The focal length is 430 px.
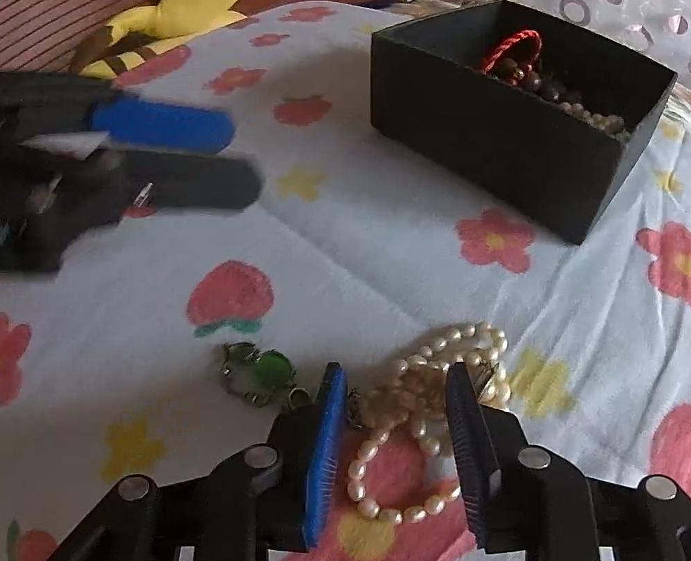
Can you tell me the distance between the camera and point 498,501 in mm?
69

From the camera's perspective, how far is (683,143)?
21.5 centimetres

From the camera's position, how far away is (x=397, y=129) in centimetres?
20.7

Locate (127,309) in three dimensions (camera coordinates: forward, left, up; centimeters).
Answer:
(16.0, 9.1, -1.2)

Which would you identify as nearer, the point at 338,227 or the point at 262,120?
the point at 338,227

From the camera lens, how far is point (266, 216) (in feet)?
0.609

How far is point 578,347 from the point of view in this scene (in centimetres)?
13.6

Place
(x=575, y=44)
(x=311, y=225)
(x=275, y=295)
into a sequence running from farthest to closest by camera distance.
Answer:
(x=575, y=44) → (x=311, y=225) → (x=275, y=295)

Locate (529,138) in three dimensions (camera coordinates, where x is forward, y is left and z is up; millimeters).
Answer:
(150, -71, 56)

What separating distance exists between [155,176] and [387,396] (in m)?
0.094

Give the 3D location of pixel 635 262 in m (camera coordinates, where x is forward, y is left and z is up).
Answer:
(0.157, -0.128, 0.007)

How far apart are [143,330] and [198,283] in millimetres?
30

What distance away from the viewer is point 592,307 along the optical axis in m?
0.146

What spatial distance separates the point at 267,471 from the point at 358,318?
0.271ft

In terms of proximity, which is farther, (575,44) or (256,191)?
(575,44)

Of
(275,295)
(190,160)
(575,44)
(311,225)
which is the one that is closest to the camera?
(190,160)

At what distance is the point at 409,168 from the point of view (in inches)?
7.91

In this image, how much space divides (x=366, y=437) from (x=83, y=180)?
4.24 inches

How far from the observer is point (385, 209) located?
18.4 centimetres

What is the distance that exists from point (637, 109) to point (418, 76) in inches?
5.38

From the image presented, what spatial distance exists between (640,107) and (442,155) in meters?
0.128

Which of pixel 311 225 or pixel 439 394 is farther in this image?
pixel 311 225

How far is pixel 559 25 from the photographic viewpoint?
204 millimetres
